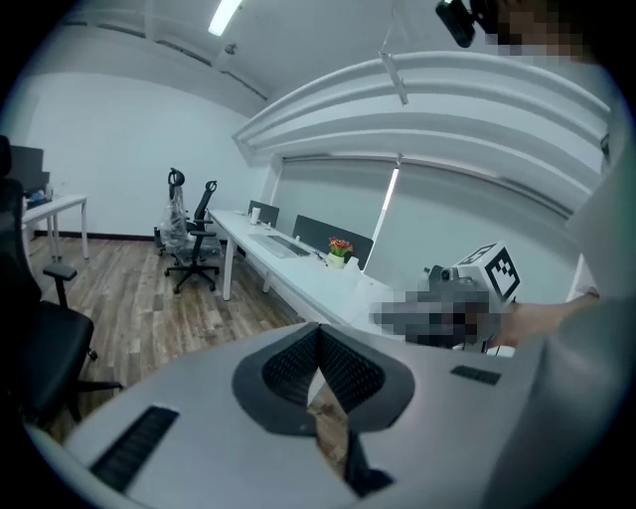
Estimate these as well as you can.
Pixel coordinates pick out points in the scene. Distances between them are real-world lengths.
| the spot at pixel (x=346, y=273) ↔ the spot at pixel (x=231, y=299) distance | 4.1 feet |
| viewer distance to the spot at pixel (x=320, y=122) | 4.3 feet |
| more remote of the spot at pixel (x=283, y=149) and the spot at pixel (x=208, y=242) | the spot at pixel (x=283, y=149) |
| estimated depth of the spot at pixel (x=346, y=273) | 3.1 feet |
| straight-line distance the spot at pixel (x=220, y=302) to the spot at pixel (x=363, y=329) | 4.7 feet |
